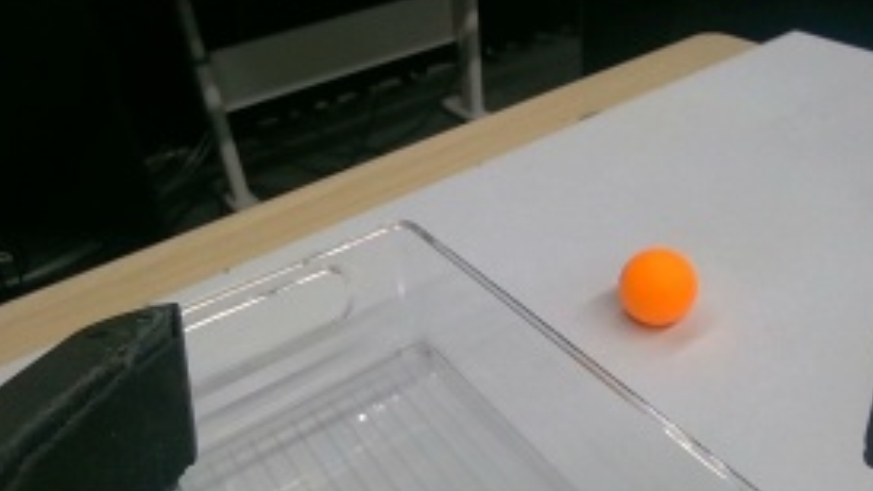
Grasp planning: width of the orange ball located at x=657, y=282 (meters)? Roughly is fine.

In reality, the orange ball located at x=657, y=282 is 0.04 m wide.

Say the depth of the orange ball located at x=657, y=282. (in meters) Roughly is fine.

The depth of the orange ball located at x=657, y=282 is 0.35 m.

